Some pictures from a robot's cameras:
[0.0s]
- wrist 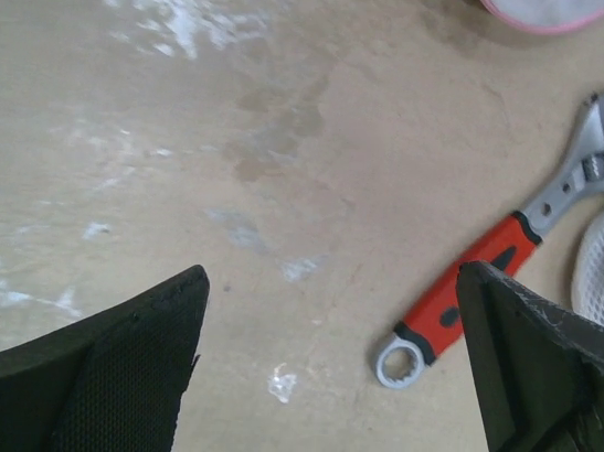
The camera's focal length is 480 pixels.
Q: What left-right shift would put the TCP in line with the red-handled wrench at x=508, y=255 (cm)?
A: 9.7 centimetres to the right
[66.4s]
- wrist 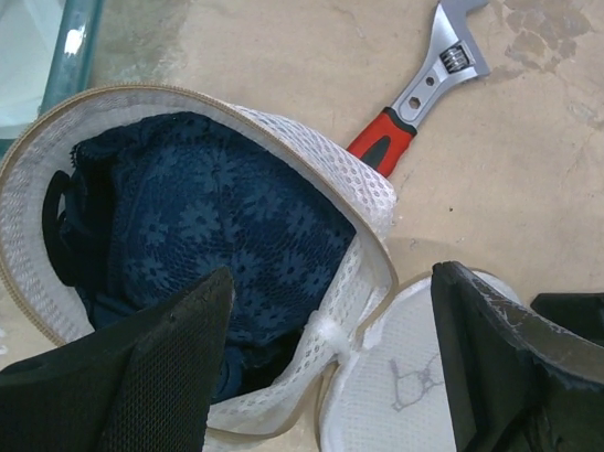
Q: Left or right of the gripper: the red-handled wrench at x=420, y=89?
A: right
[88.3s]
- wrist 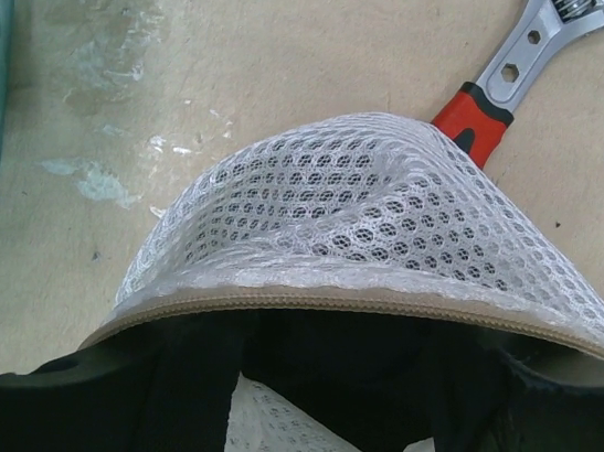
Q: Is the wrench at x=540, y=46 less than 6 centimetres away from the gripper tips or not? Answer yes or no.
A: no
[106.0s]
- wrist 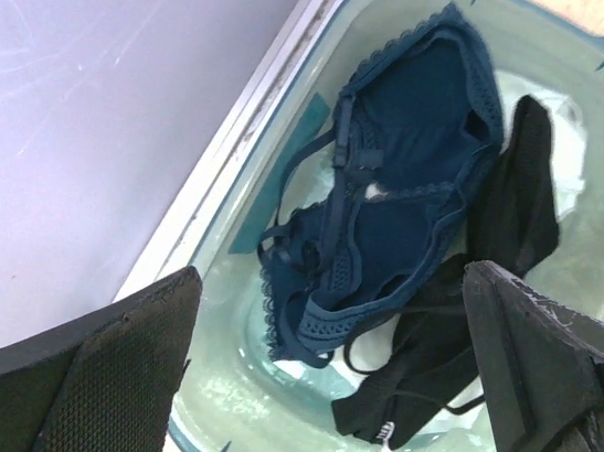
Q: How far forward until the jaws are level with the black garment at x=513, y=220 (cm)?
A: around 8.8 centimetres
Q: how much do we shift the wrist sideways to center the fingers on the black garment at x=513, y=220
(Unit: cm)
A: 9.3 centimetres to the right
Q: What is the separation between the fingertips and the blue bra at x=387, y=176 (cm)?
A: around 21.3 centimetres
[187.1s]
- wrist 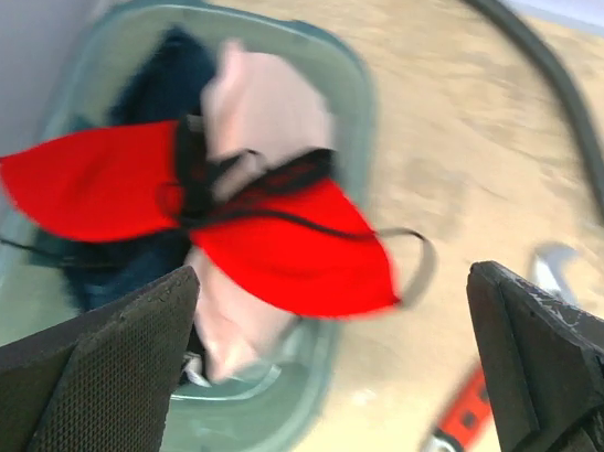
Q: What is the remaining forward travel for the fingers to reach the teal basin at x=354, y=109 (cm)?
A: around 25.0 centimetres
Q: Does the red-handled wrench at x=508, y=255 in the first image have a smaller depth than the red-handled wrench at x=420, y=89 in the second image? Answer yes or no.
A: yes
